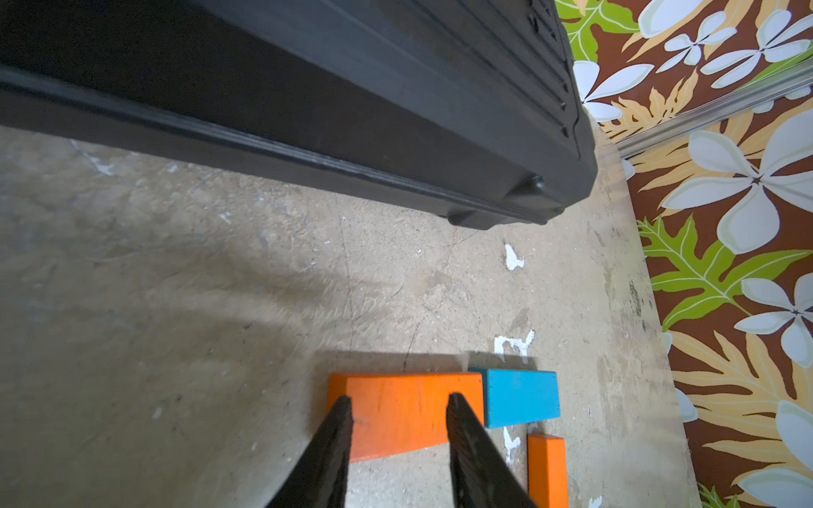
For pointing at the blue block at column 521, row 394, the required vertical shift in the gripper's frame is down.
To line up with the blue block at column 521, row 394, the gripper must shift right.
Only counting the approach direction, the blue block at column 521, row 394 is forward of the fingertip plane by 6.3cm.
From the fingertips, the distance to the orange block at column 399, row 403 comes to 3.2cm.
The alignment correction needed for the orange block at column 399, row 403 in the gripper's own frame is 0.2cm to the left and 2.4cm down.
